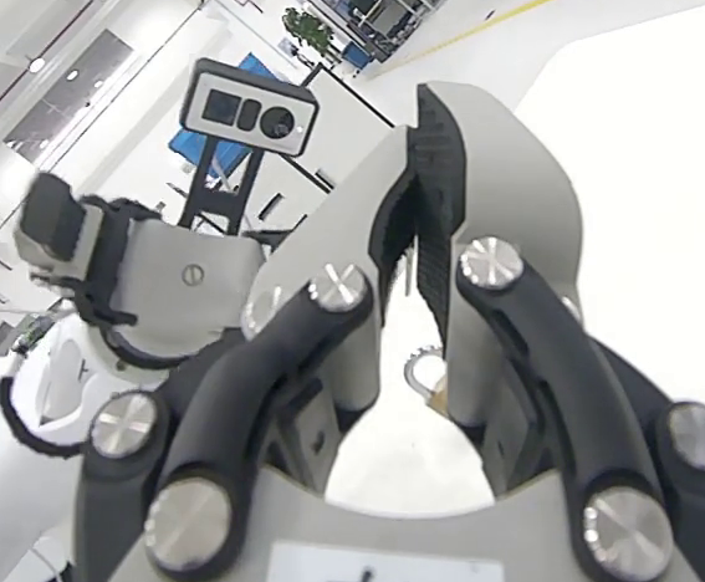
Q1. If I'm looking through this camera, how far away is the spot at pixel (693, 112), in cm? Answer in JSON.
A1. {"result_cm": 39.3}

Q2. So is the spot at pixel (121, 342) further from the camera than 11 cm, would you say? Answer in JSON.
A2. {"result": true}

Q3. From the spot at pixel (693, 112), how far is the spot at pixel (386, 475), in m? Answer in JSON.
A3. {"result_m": 0.360}

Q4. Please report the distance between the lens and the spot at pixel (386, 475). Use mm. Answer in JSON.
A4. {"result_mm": 512}

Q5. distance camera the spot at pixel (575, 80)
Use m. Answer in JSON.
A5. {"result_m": 0.583}

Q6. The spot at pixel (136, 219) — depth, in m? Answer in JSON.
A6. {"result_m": 0.240}

